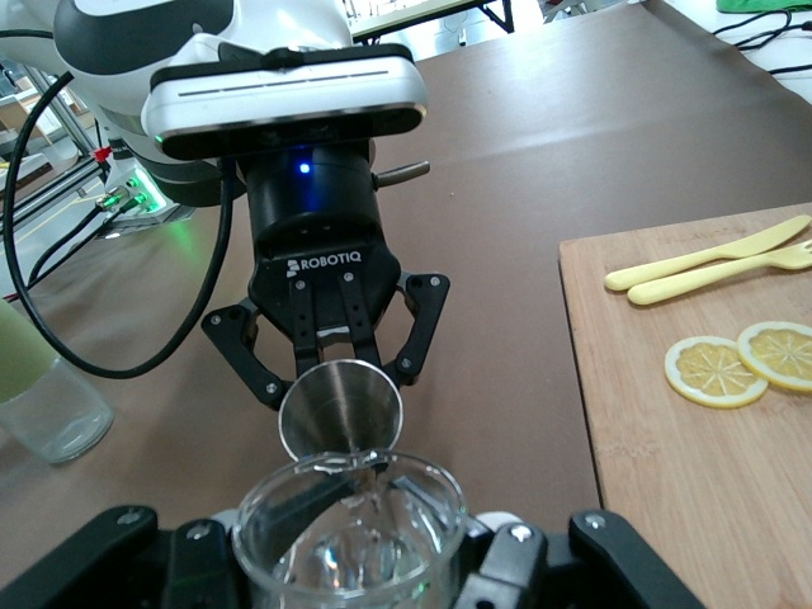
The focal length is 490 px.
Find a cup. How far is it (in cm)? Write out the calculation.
Location: (362, 529)
Edge pixels: (232, 529), (464, 529)
Span in pixels = 464 - 232 = 232 px
True span ≈ 5.1 cm
Depth = focal length * true span / span in pixels = 490 * 5.1 / 232 = 10.8 cm
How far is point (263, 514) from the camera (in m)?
0.113
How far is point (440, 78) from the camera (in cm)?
117.6
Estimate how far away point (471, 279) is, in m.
0.501
